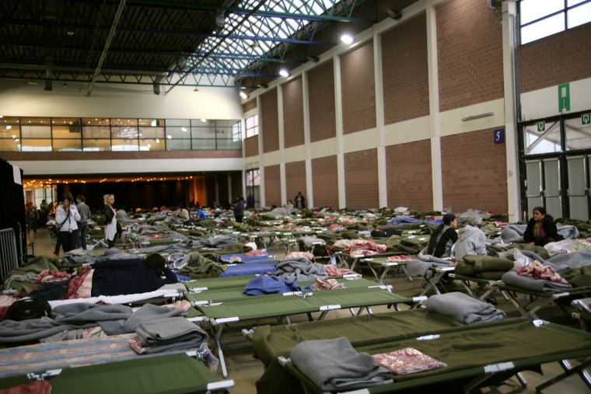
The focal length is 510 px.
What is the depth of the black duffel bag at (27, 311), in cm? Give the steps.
Opposite edges: (5, 314), (51, 308)
Actual size ≈ 40.4 cm
Apparent size = √((51 − 5)² + (314 − 308)²) = 46 px
Distance = focal length × actual size / apparent size = 510 × 40.4 / 46 = 447.9 cm
